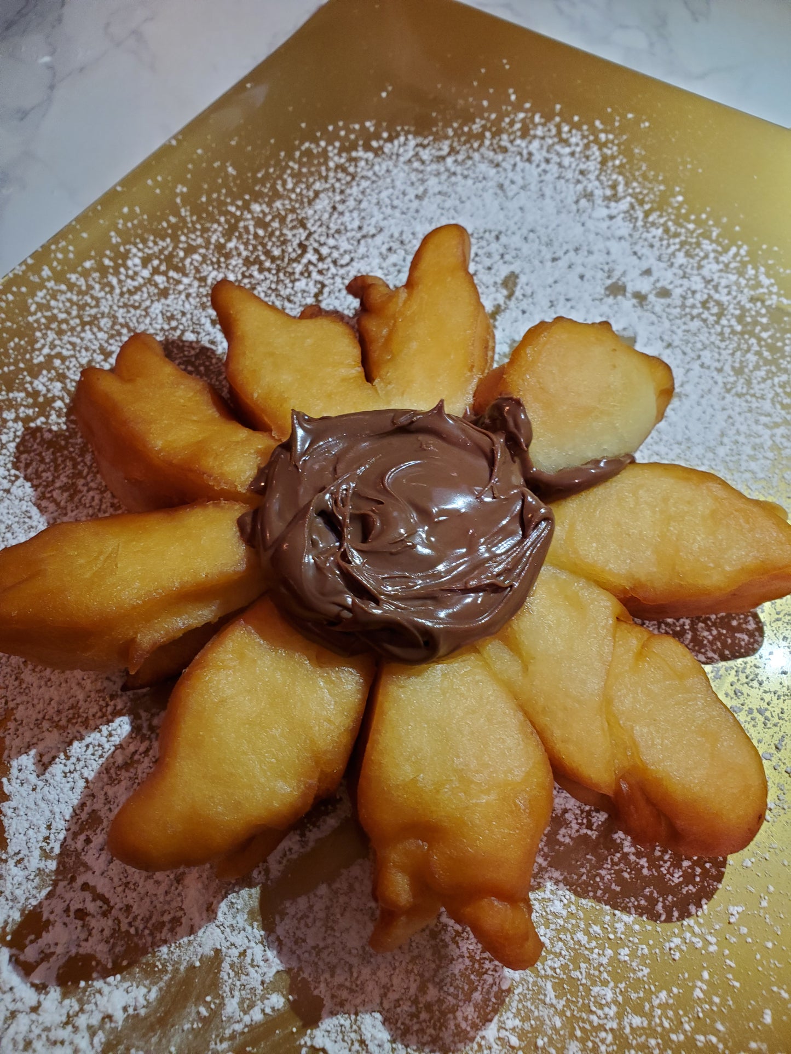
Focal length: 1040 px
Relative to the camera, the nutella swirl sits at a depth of 25 centimetres.
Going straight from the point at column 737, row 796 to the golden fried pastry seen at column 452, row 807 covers 7 centimetres.
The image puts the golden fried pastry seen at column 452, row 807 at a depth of 25 centimetres.
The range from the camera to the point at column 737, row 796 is 26 centimetres.
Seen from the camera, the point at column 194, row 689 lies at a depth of 26 centimetres.
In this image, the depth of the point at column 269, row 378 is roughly 30 centimetres.
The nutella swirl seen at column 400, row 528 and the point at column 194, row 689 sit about 7 centimetres from each other.
